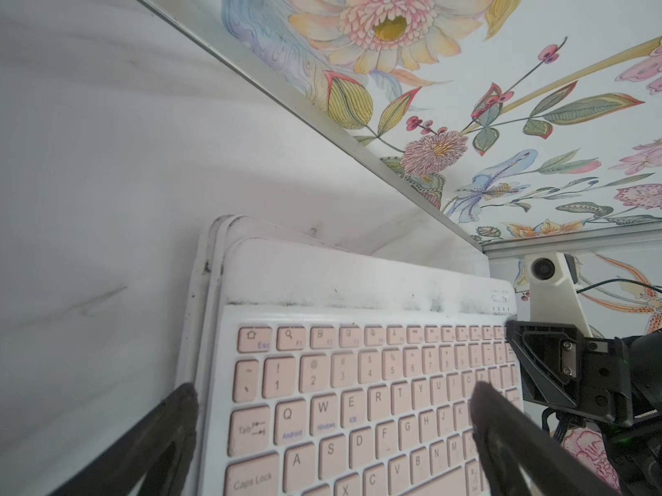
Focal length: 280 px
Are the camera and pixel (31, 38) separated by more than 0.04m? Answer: yes
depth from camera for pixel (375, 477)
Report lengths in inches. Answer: 5.2in
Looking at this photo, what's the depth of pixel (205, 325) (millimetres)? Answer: 111mm
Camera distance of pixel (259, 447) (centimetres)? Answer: 10.5cm
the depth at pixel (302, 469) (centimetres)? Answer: 11.2cm
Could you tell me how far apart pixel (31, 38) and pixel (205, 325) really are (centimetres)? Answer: 11.5cm
